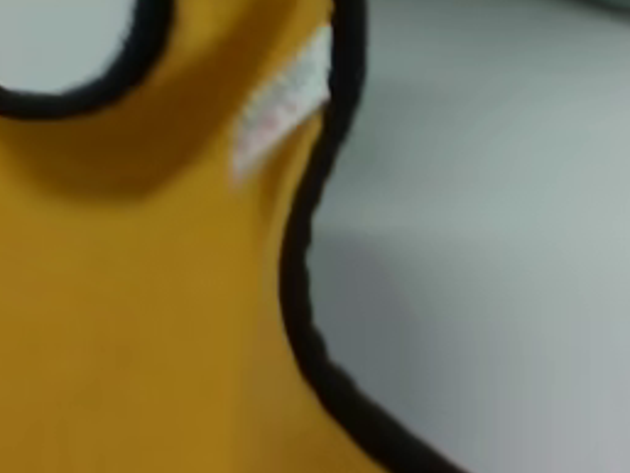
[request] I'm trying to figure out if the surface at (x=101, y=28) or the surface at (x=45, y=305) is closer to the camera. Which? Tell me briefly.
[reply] That's the surface at (x=45, y=305).
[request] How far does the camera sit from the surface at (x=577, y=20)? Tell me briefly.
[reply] That's 18in.
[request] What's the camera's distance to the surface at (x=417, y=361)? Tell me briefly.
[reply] 13in from the camera.
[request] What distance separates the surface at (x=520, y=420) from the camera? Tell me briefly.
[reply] Its depth is about 13in.
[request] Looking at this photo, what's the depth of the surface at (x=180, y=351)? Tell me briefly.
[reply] About 13in from the camera.
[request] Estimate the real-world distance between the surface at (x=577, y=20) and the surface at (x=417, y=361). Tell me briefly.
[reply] ~6in
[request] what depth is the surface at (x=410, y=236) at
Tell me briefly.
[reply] I'd estimate 15in.
